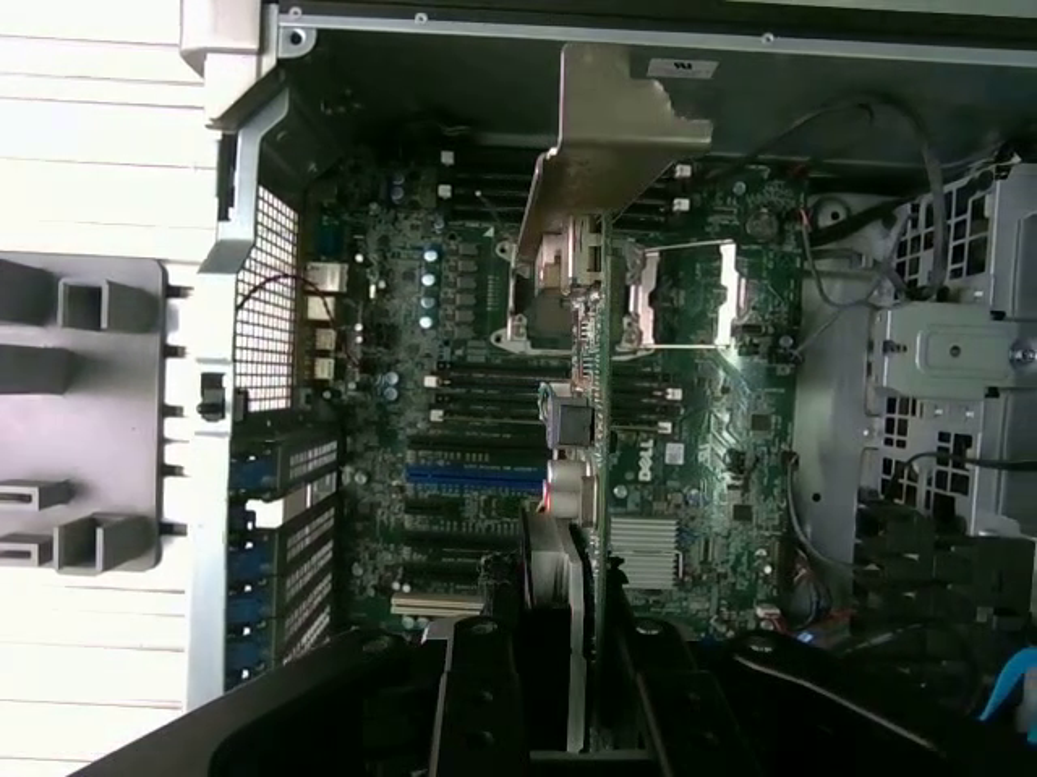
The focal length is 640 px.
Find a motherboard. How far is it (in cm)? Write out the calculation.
Position in the image: (678, 348)
Edges: (313, 389), (793, 394)
Apparent size = √((793 - 313)² + (394 - 389)²) = 480 px
Real size ≈ 30.1 cm
Depth = focal length × real size / apparent size = 640 × 30.1 / 480 = 40.1 cm
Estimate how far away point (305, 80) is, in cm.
27.8
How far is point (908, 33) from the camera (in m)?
0.25
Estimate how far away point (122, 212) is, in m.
0.42
